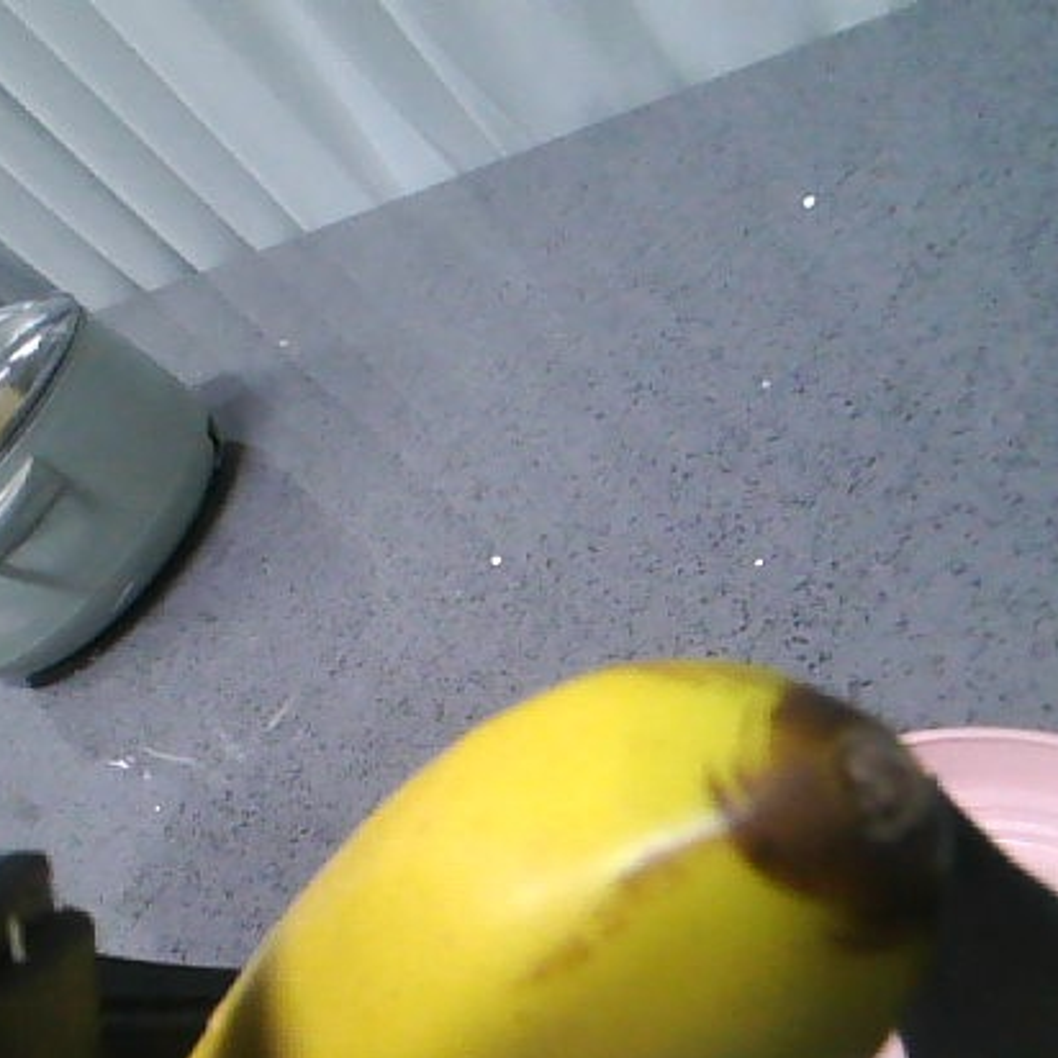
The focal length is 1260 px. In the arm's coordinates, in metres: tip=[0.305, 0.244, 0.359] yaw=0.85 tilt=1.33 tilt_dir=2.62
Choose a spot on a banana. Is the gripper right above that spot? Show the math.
Banana: pixel (591, 951)
Spot straight below the gripper: (489, 933)
Offset right in the image ≈ 0.021 m
Offset up in the image ≈ -0.021 m
Image right, in the arm's axes = (cos(yaw), sin(yaw)) = (cos(0.85), sin(0.85)) = (0.660, 0.751)
Image up, in the arm's axes = (-sin(yaw), cos(yaw)) = (-0.751, 0.660)
Move = offset right × image right + offset up × image up = 0.021 × (0.660, 0.751) + (-0.021) × (-0.751, 0.660) = (0.030, 0.002) m
Goal = tip + move = (0.305, 0.244) + (0.030, 0.002) = (0.335, 0.246) m
Distance to move = √(0.030² + 0.002²) = 0.030 m
Lined up (within 0.02 m)? 0.030 ≥ 0.02, so no
